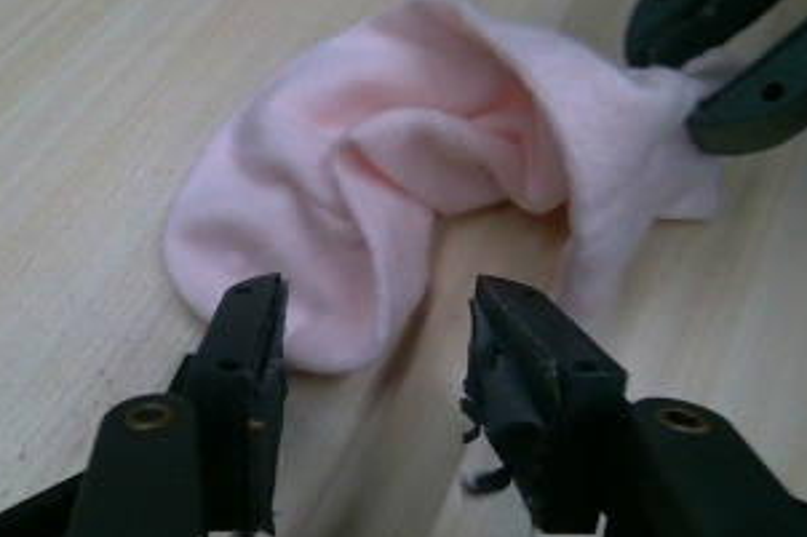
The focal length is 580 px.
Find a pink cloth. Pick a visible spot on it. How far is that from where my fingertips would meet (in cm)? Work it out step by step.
Where the fingertips would meet: at (378, 332), depth ~ 11.4 cm
Pink cloth: at (447, 113), depth ~ 12.0 cm
Forward = object depth - fingertip depth = 12.0 - 11.4 = 0.6 cm
Right of the fingertips ~ 1.5 cm
Down from the fingertips ~ -4.5 cm
Distance = sqrt(forward**2 + right**2 + down**2) = sqrt(0.6**2 + 1.5**2 + (-4.5)**2) = 4.8 cm
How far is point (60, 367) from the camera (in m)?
0.114
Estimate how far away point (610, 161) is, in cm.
10.4
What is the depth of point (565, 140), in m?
0.103
